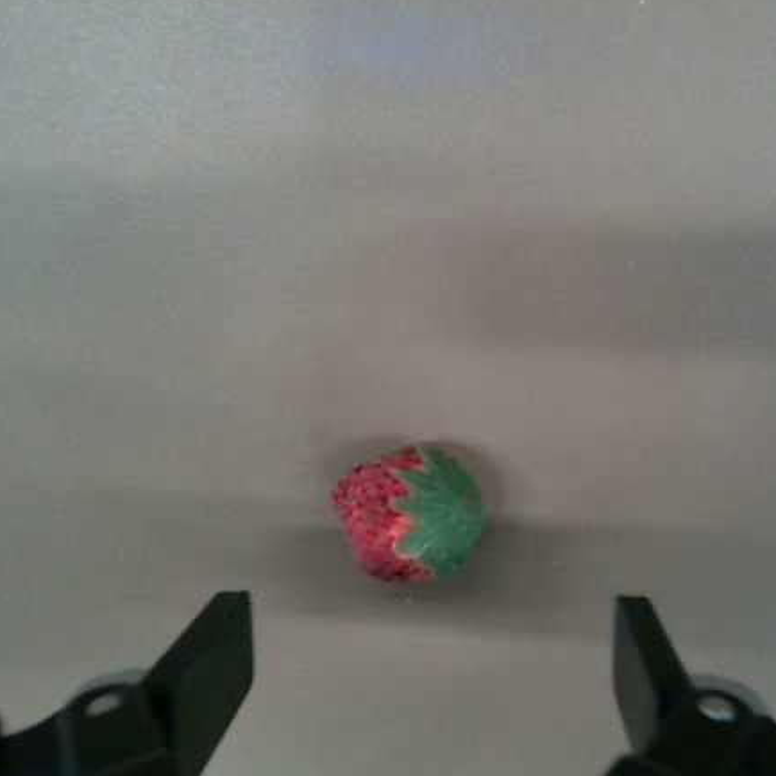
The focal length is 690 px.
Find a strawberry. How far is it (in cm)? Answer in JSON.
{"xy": [406, 505], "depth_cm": 16.0}
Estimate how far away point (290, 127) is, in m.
0.159
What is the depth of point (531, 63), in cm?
15.3
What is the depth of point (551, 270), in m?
0.167
